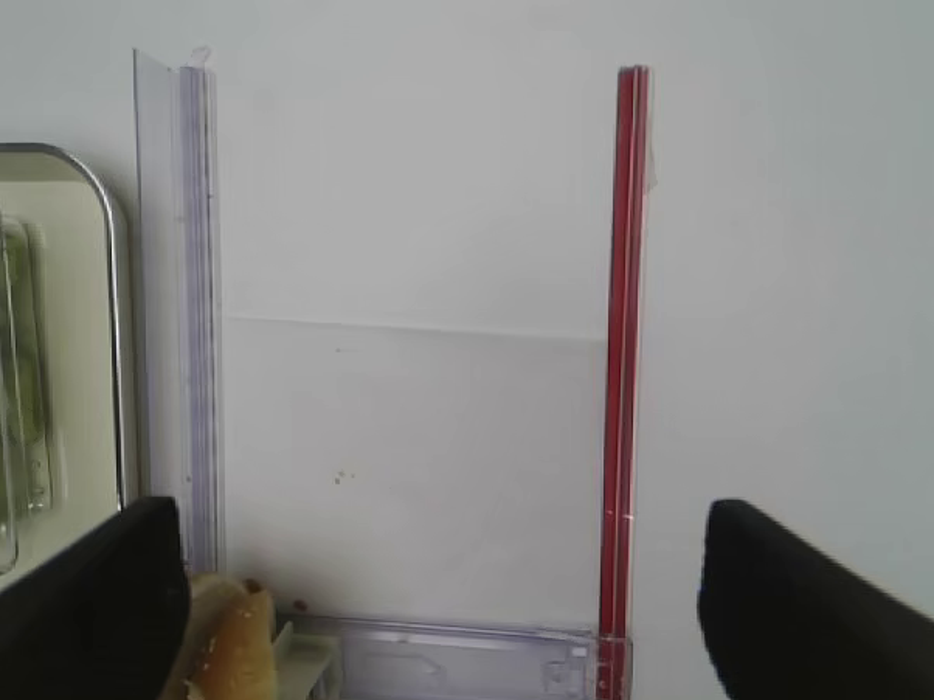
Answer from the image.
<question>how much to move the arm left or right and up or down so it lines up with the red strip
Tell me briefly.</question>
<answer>Correction is 2.7 inches to the right and 2.4 inches up.</answer>
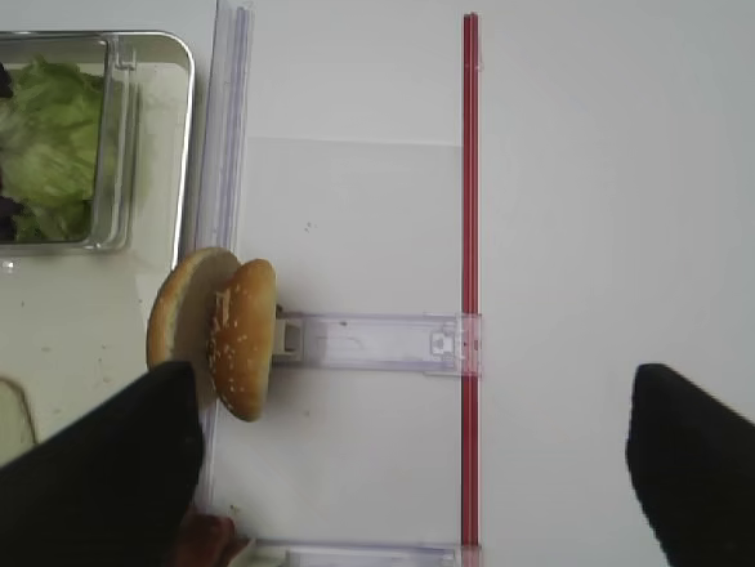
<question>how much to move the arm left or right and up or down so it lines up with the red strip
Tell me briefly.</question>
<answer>Correction is 1.6 inches to the right and 2.1 inches up.</answer>
